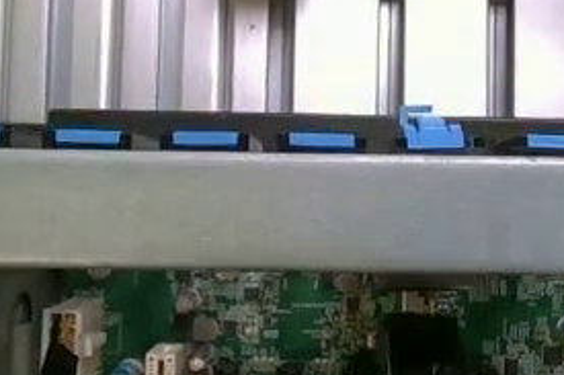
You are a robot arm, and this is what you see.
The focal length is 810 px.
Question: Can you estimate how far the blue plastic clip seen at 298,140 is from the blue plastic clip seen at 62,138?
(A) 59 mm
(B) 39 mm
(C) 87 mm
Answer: (B) 39 mm

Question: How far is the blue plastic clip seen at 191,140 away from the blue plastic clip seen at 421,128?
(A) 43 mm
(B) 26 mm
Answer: (A) 43 mm

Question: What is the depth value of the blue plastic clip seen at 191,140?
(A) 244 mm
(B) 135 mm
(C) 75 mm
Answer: (B) 135 mm

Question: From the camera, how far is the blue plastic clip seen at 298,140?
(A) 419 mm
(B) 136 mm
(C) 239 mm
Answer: (B) 136 mm

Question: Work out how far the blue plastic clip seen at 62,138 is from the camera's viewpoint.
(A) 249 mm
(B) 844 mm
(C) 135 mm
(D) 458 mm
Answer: (C) 135 mm

